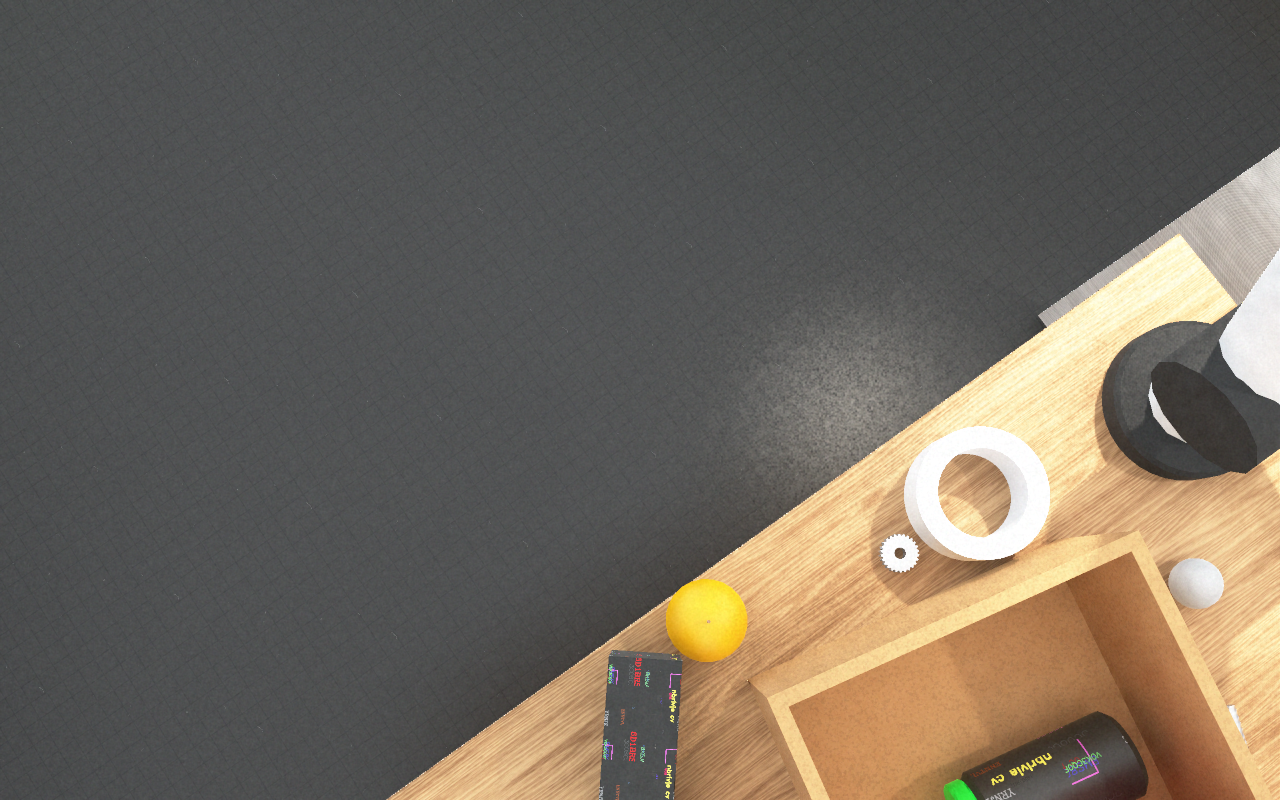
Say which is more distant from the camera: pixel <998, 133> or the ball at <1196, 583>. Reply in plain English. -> It would be pixel <998, 133>.
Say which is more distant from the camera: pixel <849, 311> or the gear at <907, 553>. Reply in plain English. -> It would be pixel <849, 311>.
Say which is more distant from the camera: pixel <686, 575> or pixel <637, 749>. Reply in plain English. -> It would be pixel <686, 575>.
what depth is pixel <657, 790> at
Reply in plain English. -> Estimated at 91.5 centimetres.
